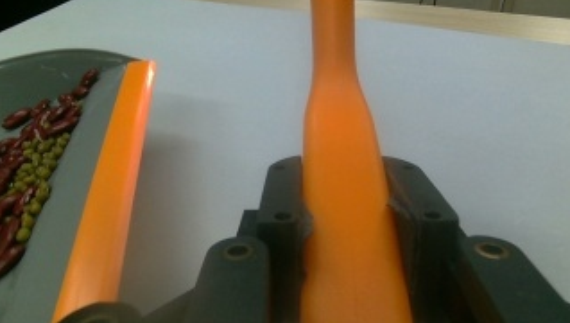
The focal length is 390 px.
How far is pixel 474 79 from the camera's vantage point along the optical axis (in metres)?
0.274

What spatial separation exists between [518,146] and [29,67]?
0.971 ft

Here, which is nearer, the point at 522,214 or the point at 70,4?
the point at 522,214

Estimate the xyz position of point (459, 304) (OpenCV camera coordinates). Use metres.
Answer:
(0.032, 0.026, 0.069)

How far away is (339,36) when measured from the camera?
15.1 cm

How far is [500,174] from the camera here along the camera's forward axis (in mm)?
204

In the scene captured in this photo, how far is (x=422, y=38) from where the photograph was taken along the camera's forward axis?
12.93 inches

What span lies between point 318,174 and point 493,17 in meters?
0.387

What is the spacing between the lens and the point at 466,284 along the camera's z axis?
0.065 meters

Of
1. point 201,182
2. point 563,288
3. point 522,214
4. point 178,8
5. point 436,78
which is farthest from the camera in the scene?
point 178,8

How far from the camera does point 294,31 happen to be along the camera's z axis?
0.369 meters

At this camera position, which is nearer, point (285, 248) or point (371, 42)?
point (285, 248)

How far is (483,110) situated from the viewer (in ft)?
0.812

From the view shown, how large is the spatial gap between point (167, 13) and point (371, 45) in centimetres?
24.6

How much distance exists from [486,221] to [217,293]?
16.4 centimetres

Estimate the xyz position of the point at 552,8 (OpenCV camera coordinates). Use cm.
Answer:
(85.4, -48.8, 119.2)

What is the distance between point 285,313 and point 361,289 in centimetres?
1.7

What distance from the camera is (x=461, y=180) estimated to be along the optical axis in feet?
0.672

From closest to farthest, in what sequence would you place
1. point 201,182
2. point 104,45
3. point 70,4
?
point 201,182 < point 104,45 < point 70,4

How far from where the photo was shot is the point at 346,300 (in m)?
0.074

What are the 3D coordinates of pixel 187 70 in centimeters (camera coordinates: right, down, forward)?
(-8.2, -7.7, 33.7)

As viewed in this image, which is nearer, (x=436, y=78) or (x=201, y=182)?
(x=201, y=182)

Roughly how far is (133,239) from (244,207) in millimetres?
59
